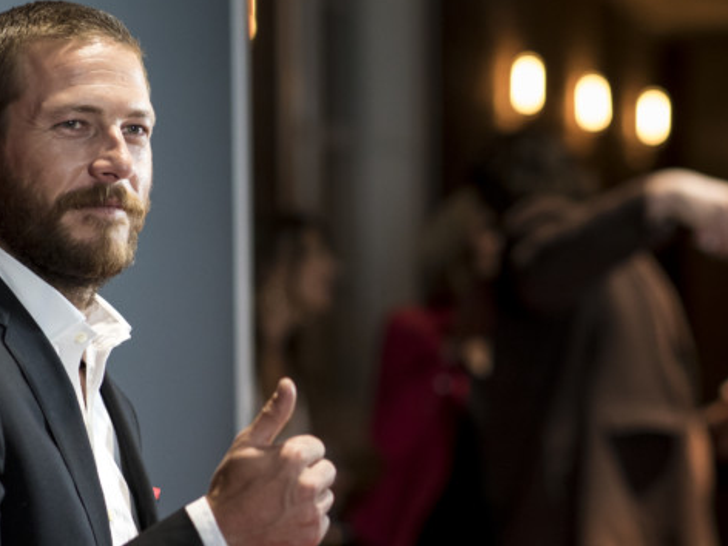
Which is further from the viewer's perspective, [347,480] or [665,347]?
[347,480]

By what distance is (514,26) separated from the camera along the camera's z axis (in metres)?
8.33

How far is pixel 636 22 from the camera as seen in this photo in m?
10.8

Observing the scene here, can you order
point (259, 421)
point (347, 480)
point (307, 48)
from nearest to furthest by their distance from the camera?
point (259, 421) → point (347, 480) → point (307, 48)

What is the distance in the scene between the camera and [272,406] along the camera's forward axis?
112cm

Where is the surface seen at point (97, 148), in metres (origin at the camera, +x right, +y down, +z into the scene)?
(-0.19, -0.09, 1.17)

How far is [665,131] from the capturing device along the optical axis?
10677 millimetres

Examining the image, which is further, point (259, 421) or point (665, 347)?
point (665, 347)

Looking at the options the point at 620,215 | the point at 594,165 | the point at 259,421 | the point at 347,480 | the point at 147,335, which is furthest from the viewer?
the point at 594,165

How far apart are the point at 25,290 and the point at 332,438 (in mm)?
4509

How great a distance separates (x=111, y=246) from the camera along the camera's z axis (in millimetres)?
1175

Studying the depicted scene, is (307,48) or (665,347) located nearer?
(665,347)

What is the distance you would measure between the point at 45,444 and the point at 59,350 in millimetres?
91

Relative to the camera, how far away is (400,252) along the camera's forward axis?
24.1 ft

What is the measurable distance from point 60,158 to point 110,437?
0.24 meters

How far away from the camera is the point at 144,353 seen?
1398 millimetres

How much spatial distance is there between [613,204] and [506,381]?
0.48 metres

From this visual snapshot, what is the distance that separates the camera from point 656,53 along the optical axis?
36.5ft

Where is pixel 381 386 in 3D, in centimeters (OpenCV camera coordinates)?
(4, 25, 366)

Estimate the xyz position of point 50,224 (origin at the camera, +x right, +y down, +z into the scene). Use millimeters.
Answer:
(-222, -34, 1170)

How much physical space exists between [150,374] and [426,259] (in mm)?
2356

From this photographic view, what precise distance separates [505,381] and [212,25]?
1687 mm

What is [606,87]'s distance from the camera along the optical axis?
31.7ft
